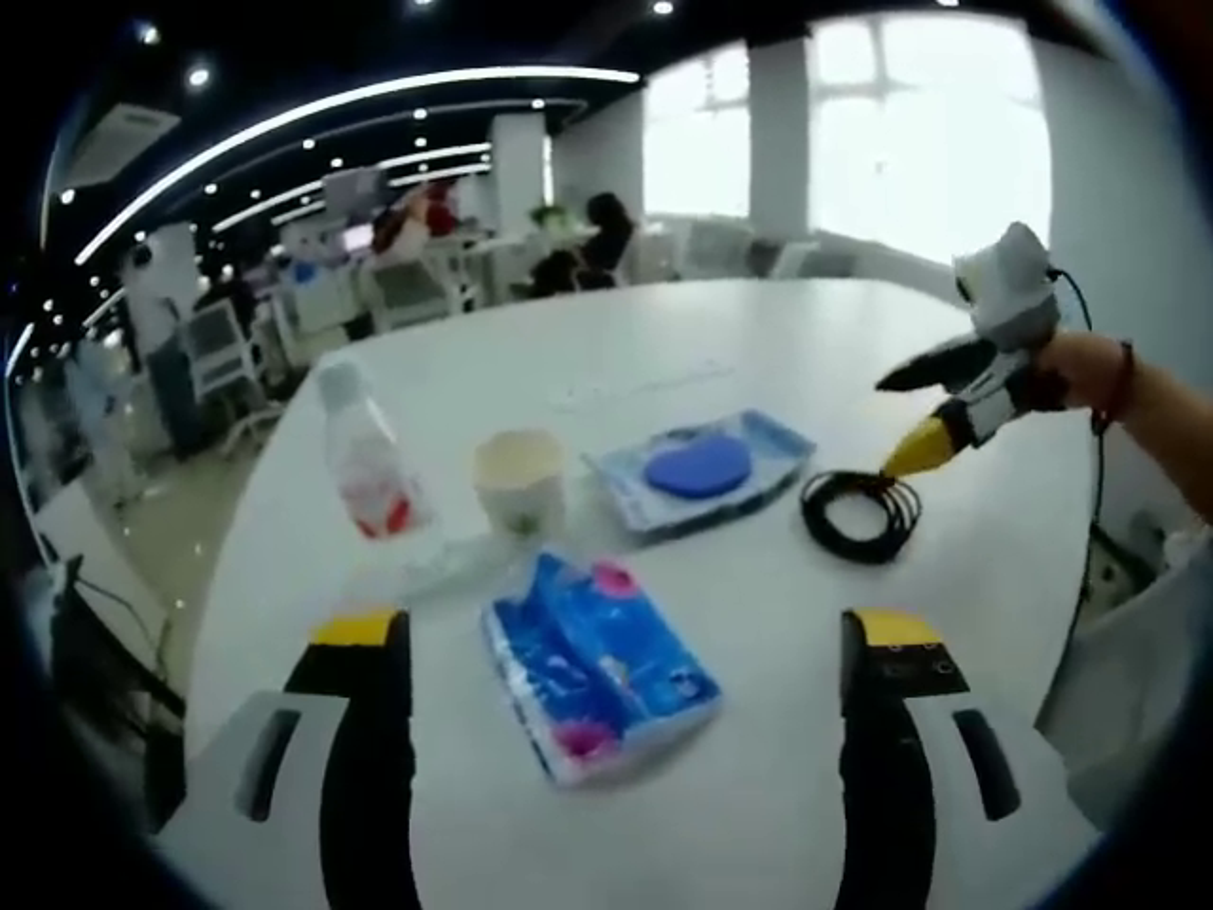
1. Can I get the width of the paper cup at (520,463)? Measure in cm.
5.7 cm wide.
